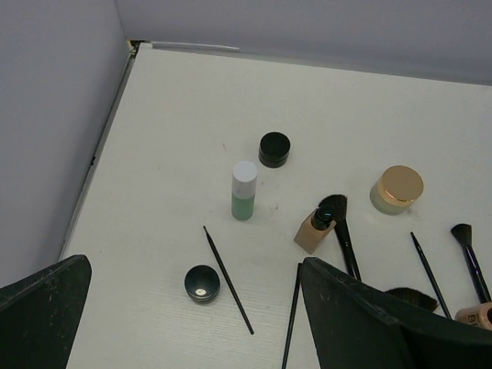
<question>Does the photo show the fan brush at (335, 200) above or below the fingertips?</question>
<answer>In the photo, the fan brush at (335, 200) is above the fingertips.</answer>
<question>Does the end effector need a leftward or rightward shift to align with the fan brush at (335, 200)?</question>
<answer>Right, I think.</answer>
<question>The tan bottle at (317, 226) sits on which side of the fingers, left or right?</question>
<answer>Going by the photo, right.</answer>
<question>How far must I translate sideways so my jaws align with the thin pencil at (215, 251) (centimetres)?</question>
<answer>1.4 centimetres to the right, roughly.</answer>
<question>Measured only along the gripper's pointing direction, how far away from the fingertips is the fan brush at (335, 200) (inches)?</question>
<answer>10.4 inches forward.</answer>
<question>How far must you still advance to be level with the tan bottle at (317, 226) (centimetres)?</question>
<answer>Roughly 18.6 centimetres.</answer>
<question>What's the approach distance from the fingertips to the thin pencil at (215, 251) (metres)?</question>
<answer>Something like 0.206 metres.</answer>
